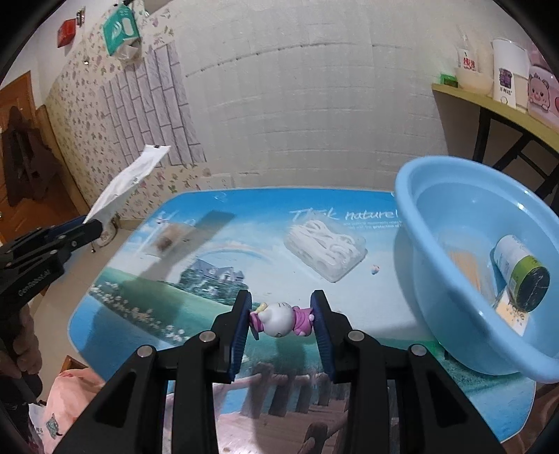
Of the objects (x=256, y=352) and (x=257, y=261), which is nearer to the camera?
(x=256, y=352)

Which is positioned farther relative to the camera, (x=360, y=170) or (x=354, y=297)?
(x=360, y=170)

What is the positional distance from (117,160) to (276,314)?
1430mm

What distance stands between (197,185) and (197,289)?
0.891m

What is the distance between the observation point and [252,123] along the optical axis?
0.704 metres

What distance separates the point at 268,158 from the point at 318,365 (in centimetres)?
77.8

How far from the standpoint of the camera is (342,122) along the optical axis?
0.624 meters

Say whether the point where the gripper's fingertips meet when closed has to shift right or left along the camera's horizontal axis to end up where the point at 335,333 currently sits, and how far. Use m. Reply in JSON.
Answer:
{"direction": "right", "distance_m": 0.021}

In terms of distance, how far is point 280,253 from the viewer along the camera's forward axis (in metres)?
0.238

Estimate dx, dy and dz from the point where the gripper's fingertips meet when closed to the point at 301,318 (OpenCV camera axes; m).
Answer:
(0.010, 0.005, -0.023)

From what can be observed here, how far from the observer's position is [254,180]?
0.880m

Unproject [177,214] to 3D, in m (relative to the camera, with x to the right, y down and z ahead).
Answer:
(-0.181, -0.043, 0.345)

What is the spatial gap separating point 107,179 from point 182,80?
1008 mm

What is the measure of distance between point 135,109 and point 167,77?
10.66 inches

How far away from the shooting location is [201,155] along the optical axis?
0.853 m

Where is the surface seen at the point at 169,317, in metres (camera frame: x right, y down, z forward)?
(-0.113, 0.080, 0.187)

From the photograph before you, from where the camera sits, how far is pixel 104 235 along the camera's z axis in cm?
130.0

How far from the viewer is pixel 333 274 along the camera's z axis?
193mm

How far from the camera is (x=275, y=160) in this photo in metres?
0.791

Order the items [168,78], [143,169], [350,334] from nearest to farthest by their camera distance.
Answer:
[350,334], [143,169], [168,78]

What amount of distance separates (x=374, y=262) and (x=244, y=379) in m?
0.167

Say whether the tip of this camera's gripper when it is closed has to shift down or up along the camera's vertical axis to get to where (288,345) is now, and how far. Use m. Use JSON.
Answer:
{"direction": "down", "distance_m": 0.048}

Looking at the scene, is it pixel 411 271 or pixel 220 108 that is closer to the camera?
pixel 411 271

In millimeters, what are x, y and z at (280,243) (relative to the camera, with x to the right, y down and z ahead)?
(1, 5, 250)

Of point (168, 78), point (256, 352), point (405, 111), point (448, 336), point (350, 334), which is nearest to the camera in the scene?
point (350, 334)

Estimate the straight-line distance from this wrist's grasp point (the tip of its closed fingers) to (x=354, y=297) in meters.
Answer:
0.086

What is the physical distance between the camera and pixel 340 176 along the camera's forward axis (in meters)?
0.768
